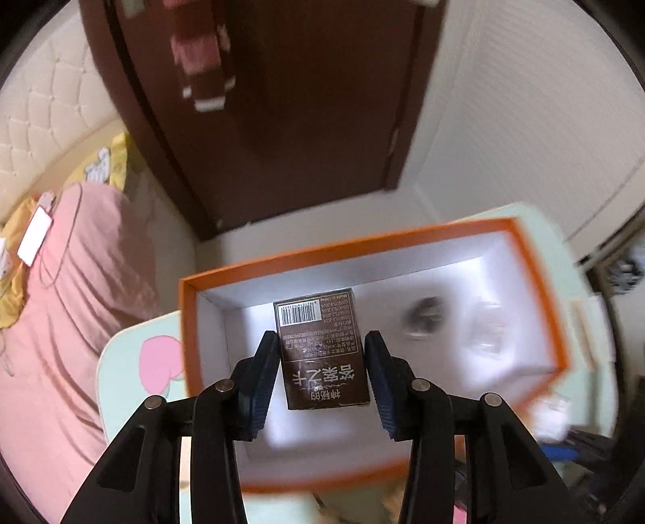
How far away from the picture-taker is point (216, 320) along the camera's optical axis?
6.28 inches

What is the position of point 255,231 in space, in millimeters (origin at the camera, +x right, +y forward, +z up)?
(-251, 889, 156)

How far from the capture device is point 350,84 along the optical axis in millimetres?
498

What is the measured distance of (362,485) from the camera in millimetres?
86

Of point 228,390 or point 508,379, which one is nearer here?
point 228,390

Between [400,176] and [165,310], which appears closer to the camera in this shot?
[165,310]

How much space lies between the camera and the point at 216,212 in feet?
2.554

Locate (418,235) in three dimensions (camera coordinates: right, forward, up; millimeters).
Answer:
(60, 149, 24)

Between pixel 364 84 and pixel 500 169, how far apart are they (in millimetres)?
409

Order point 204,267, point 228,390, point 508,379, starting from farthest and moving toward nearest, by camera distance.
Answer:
point 204,267
point 508,379
point 228,390

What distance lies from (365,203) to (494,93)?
642mm

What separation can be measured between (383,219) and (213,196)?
23.99 inches

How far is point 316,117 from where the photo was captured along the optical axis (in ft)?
1.881

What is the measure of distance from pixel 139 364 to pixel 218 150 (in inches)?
22.99

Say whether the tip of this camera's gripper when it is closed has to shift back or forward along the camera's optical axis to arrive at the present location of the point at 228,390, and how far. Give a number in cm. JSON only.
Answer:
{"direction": "back", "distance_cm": 5.2}

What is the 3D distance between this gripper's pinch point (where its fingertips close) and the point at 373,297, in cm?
7.3

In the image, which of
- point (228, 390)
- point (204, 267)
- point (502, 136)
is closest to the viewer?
point (228, 390)

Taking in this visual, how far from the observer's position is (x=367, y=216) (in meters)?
0.913

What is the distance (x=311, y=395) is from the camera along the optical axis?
0.115 metres

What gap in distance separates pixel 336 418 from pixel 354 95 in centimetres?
69.1

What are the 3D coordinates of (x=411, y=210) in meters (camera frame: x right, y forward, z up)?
(0.349, 0.915, 0.249)

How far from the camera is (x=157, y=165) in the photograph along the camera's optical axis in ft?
1.647

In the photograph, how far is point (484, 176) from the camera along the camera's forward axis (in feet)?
1.706

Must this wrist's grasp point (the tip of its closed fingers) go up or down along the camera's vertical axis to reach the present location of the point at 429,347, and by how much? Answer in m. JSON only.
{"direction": "down", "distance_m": 0.022}

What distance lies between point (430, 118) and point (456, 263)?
0.648m

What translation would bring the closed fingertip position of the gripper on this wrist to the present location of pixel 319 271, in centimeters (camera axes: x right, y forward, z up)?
(-0.2, 2.5, 3.6)

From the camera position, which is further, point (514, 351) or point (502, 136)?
point (502, 136)
